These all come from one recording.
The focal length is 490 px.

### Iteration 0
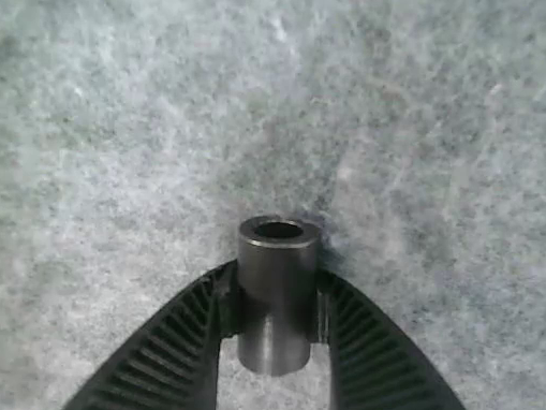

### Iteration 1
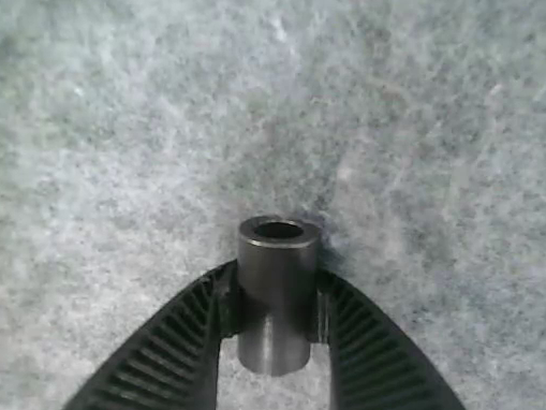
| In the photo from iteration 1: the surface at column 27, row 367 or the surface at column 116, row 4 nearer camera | The surface at column 116, row 4 |
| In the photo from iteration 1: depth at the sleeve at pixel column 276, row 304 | 11.0 centimetres |
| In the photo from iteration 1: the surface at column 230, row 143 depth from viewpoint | 11.6 centimetres |
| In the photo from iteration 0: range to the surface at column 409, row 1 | 10.3 centimetres |
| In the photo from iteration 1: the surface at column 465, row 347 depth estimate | 12.9 centimetres |
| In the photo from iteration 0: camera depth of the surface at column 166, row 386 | 8.8 centimetres |
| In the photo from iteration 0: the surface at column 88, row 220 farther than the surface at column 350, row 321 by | 2.2 centimetres |
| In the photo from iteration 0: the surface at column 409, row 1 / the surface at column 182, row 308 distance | 8.2 centimetres |
